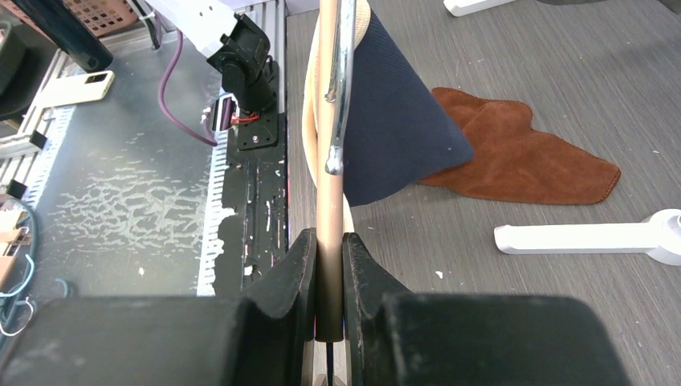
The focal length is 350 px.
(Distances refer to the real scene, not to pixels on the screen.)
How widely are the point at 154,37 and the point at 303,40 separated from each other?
0.35m

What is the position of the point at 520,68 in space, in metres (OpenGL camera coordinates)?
(0.293, 0.204, -0.546)

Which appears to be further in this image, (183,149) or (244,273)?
(183,149)

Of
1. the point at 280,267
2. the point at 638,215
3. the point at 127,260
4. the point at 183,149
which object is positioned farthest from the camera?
the point at 183,149

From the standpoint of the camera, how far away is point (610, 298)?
37.4 cm

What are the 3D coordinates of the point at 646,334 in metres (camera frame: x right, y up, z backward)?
(0.319, -0.140, -0.353)

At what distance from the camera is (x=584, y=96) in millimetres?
500

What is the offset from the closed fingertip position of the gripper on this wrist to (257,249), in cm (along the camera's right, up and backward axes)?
(-10.7, -5.5, -33.8)

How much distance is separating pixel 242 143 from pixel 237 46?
0.15 m

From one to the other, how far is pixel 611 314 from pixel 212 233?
0.50 meters

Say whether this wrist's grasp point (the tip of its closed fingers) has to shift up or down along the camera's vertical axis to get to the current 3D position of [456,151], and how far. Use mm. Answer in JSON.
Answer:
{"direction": "up", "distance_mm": 72}

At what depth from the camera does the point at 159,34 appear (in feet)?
2.56

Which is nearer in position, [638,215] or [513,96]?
[638,215]

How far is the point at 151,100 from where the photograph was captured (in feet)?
2.25

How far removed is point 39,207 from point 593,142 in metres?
0.89

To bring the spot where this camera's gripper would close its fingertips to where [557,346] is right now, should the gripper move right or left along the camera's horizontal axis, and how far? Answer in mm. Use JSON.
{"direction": "right", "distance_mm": 23}

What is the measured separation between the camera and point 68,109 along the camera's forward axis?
73.1 centimetres

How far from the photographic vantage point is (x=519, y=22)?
593mm

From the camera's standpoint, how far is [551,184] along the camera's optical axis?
0.44 metres

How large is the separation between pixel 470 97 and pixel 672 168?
25.8 centimetres

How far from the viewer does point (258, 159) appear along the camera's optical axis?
22.10 inches

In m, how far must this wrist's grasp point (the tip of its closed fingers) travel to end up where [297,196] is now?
0.37

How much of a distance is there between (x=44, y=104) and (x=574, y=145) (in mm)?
1001

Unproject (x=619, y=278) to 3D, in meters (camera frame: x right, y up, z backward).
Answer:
(0.315, -0.090, -0.381)

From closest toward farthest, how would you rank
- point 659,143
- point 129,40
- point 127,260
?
point 659,143, point 127,260, point 129,40

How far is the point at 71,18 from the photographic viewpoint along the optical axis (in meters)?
0.69

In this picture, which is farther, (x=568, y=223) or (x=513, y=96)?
(x=513, y=96)
